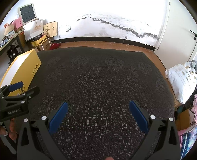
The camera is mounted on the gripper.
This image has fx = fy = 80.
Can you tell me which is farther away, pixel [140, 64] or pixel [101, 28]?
Pixel [101, 28].

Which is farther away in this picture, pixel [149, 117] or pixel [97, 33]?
Pixel [97, 33].

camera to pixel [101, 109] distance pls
211 mm.

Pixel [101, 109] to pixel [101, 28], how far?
1489 mm.

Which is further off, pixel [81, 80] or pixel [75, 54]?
Pixel [75, 54].

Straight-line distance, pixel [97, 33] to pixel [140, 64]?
1327 mm.

